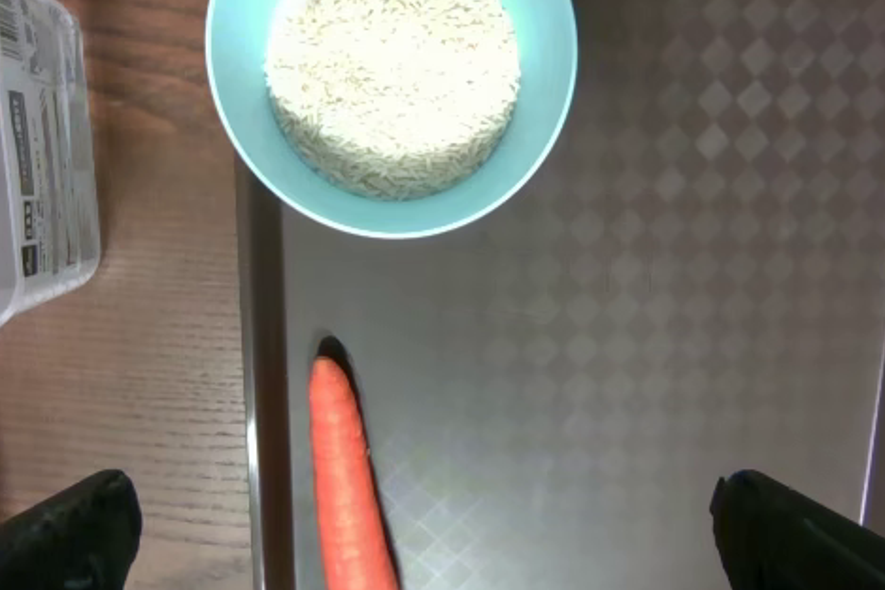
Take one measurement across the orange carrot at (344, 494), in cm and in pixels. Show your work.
Physical size ≈ 2.5 cm
Opposite edges: (315, 500), (374, 489)
Size in pixels = √((374 - 315)² + (500 - 489)²) = 60 px
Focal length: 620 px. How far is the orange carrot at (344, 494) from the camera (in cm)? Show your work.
Depth = focal length · physical size / size in pixels = 620 · 2.5 / 60 = 25.8 cm
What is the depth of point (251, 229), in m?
0.245
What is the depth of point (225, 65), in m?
0.199
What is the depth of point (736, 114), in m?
0.257
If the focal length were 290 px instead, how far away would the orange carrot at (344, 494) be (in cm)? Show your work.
Depth = focal length · physical size / size in pixels = 290 · 2.5 / 60 = 12.1 cm
